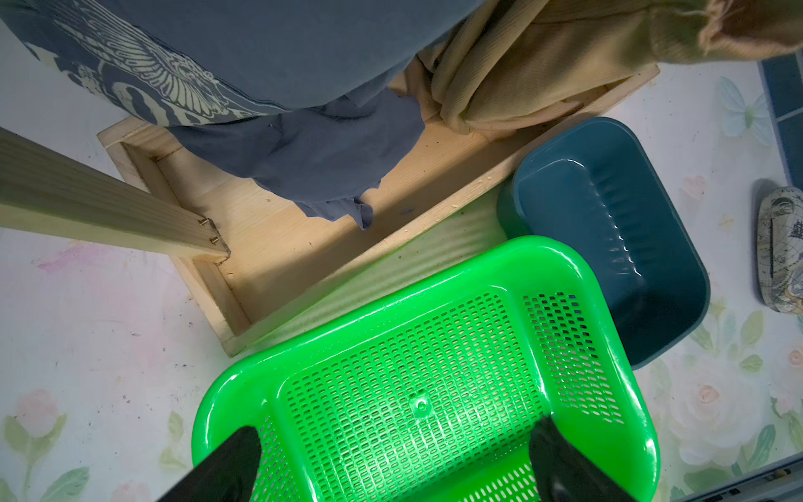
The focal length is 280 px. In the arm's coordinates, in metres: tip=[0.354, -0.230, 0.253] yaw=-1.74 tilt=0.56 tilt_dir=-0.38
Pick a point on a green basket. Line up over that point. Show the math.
Green basket: at (394, 405)
Where the gripper would land: (366, 331)
Gap right in the picture ≈ 0.033 m
Gap up in the picture ≈ -0.080 m
Picture right, in the arm's axes = (cos(yaw), sin(yaw)) = (cos(-1.74), sin(-1.74)) = (-0.168, -0.986)
Picture up, in the arm's axes = (-sin(yaw), cos(yaw)) = (0.986, -0.168)
Move = gap right × picture right + gap up × picture up = 0.033 × (-0.168, -0.986) + (-0.080) × (0.986, -0.168) = (-0.084, -0.019) m
Target = tip + move = (0.354, -0.230) + (-0.084, -0.019) = (0.270, -0.249) m
Length of the move = √((-0.084)² + (-0.019)²) = 0.086 m
Lined up before moving (within 0.02 m)? 0.086 ≥ 0.02, so no
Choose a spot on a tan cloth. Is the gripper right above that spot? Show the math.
Tan cloth: at (528, 53)
Where the gripper would land: (366, 331)
Gap right in the picture ≈ 0.126 m
Gap up in the picture ≈ 0.226 m
Picture right, in the arm's axes = (cos(yaw), sin(yaw)) = (cos(-1.74), sin(-1.74)) = (-0.168, -0.986)
Picture up, in the arm's axes = (-sin(yaw), cos(yaw)) = (0.986, -0.168)
Move = gap right × picture right + gap up × picture up = 0.126 × (-0.168, -0.986) + 0.226 × (0.986, -0.168) = (0.202, -0.162) m
Target = tip + move = (0.354, -0.230) + (0.202, -0.162) = (0.556, -0.392) m
Length of the move = √(0.202² + (-0.162)²) = 0.259 m
Lined up (within 0.02 m)? 0.259 ≥ 0.02, so no
